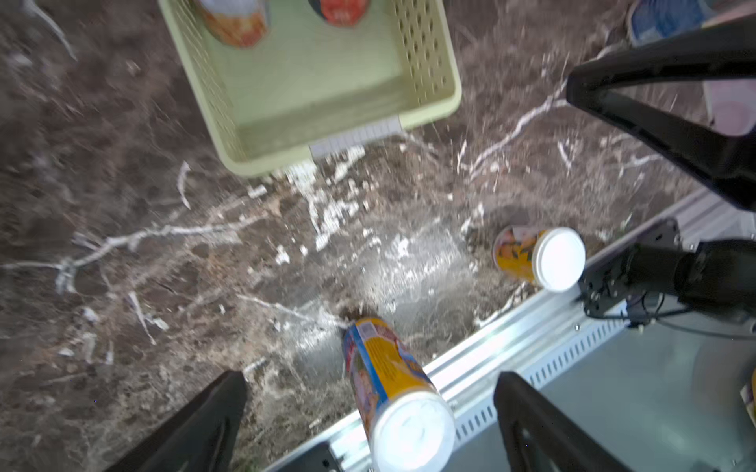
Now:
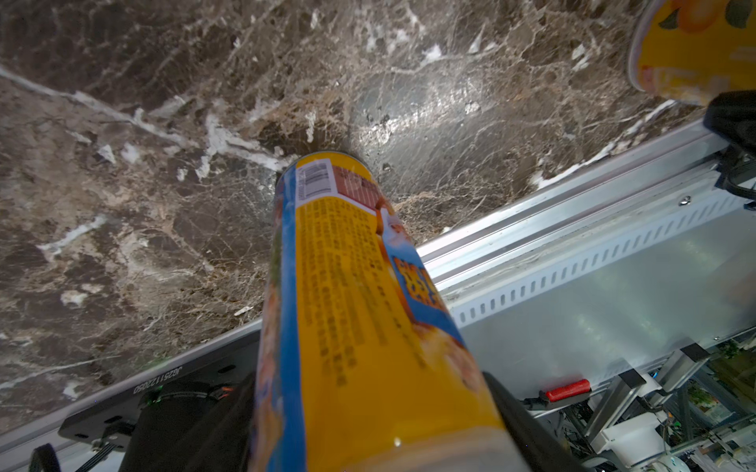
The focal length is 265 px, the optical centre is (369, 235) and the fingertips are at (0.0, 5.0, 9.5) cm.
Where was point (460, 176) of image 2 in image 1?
[434, 323]
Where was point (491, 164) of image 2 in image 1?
[449, 315]
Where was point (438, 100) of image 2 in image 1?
[415, 290]
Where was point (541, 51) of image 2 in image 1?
[455, 267]
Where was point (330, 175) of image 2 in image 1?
[373, 327]
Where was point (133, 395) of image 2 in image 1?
out of view
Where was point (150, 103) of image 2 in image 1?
[300, 304]
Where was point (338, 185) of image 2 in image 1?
[377, 331]
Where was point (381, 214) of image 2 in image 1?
[397, 342]
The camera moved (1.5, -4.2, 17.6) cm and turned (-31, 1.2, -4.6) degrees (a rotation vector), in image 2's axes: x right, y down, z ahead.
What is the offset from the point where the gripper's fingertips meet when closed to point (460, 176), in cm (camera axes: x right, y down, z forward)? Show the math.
Match in image 1: (434, 323)
Lens distortion: small
With the camera's turn undone = (434, 323) rotated by (31, -1.2, 4.6) degrees = (425, 180)
Disparity in x = 425 - 460 = -35 px
Pixels from centre = 425 - 369 = 56 px
Depth = (focal length * move right - pixels from centre * move ahead) / disparity = (265 * 1.5 - 56 * 17.6) / (-35) = (397.5 - 985.6) / (-35) = -588.1 / (-35) = 16.8 cm
Right of the camera ≈ 5.8 cm
Down from the camera ≈ -3.5 cm
From the fingertips = (right, down, depth) - fingertips = (5.8, -3.5, 16.8) - (0.0, 5.0, 9.5) = (5.8, -8.5, 7.3) cm
If I closed now, would that point be between the fingertips? no
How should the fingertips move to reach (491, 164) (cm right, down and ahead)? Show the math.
Match in image 1: (449, 315)
Lens distortion: small
With the camera's turn undone = (449, 315) rotated by (31, -1.2, 4.6) degrees = (441, 174)
Disparity in x = 441 - 491 = -50 px
Pixels from centre = 441 - 369 = 72 px
Depth = (focal length * move right - pixels from centre * move ahead) / disparity = (265 * 1.5 - 72 * 17.6) / (-50) = (397.5 - 1267.2) / (-50) = -869.7 / (-50) = 17.4 cm
Right of the camera ≈ 8.1 cm
Down from the camera ≈ -4.4 cm
From the fingertips = (right, down, depth) - fingertips = (8.1, -4.4, 17.4) - (0.0, 5.0, 9.5) = (8.1, -9.4, 7.9) cm
If I closed now, would that point be between the fingertips? no
